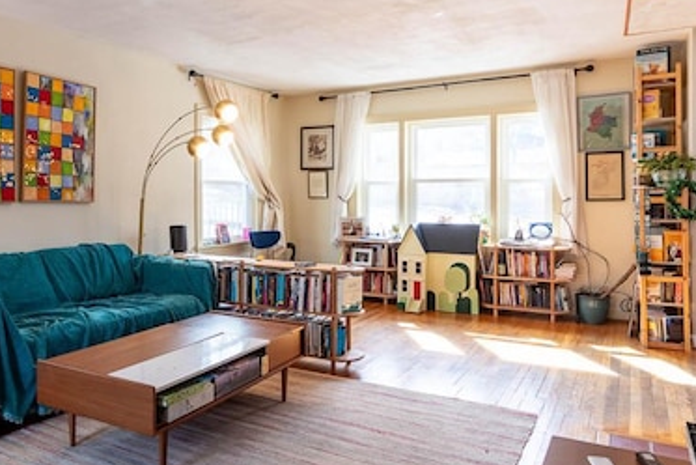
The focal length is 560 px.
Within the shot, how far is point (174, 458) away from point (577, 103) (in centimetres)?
488

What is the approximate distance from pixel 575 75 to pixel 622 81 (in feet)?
1.27

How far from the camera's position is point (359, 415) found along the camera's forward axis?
322 cm

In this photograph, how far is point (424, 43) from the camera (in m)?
4.64

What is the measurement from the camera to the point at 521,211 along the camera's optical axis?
6170mm

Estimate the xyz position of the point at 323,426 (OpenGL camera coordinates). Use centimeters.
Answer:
(-15, -100, -305)

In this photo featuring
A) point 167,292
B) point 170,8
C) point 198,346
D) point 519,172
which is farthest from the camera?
point 519,172

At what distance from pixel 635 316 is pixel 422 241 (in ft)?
6.41

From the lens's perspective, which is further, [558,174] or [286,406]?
[558,174]

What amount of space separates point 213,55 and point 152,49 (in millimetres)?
548

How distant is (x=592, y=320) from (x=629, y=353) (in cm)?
98

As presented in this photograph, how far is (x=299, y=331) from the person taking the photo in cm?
340

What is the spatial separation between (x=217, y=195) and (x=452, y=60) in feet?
9.01

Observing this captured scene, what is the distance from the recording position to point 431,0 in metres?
3.59

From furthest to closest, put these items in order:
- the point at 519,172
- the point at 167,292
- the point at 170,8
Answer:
the point at 519,172 > the point at 167,292 > the point at 170,8

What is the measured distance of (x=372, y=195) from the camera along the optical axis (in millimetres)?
6818

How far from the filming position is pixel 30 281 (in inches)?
139

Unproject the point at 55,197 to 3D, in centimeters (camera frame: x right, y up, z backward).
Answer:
(-220, 26, -391)

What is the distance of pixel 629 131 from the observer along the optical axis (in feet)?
18.3

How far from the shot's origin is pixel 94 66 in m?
4.21

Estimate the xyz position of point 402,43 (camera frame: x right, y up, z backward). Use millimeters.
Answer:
(432, 1564, -4610)

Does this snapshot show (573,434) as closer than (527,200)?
Yes

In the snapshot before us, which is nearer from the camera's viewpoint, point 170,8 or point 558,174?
point 170,8
